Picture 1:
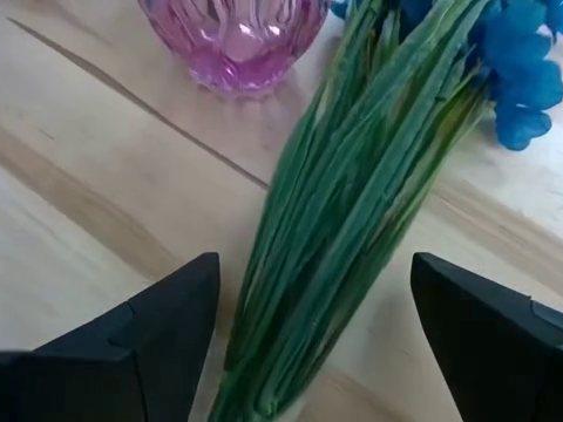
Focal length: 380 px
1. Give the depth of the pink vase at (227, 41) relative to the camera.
10.9 cm.
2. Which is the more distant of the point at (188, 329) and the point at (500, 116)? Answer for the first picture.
The point at (500, 116).
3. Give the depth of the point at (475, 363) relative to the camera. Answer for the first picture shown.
7.7 cm.
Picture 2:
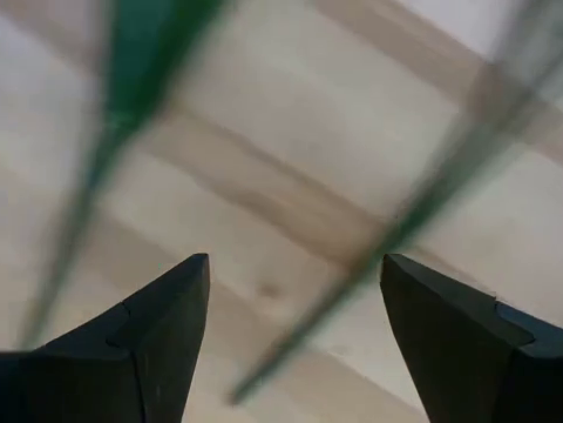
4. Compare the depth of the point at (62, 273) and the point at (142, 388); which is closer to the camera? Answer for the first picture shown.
The point at (142, 388).
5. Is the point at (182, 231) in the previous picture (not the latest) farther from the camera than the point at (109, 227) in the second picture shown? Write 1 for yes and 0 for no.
0
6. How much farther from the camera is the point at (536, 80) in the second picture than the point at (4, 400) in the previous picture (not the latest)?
11.4 cm.
